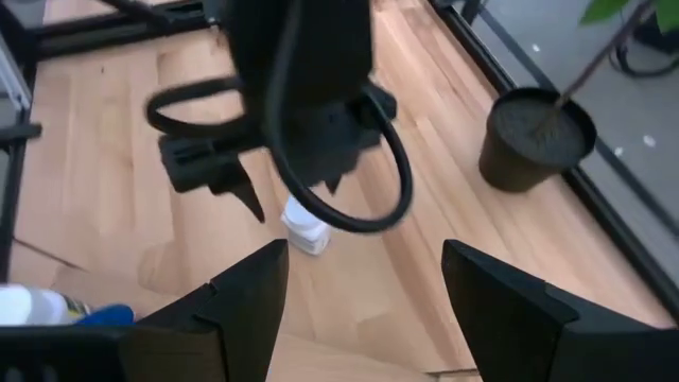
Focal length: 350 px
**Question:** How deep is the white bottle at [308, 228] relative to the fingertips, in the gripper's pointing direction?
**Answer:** 0.237 m

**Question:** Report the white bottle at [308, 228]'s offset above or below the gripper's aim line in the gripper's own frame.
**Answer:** Down by 0.109 m

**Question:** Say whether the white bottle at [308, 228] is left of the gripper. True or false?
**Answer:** True

